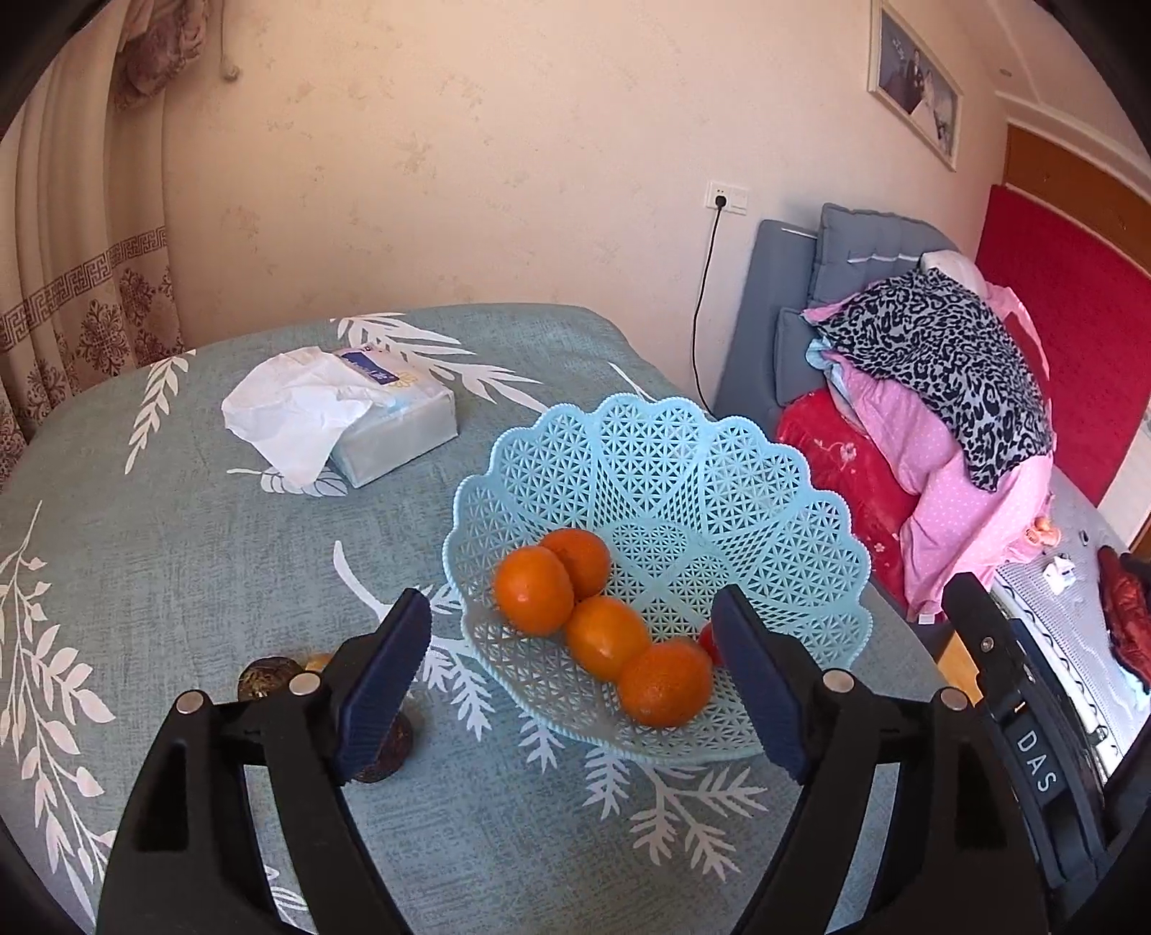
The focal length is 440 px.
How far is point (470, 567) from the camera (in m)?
0.196
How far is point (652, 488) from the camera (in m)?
0.284
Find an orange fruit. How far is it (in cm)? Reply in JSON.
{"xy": [605, 634], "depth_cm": 18.7}
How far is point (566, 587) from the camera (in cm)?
19.2
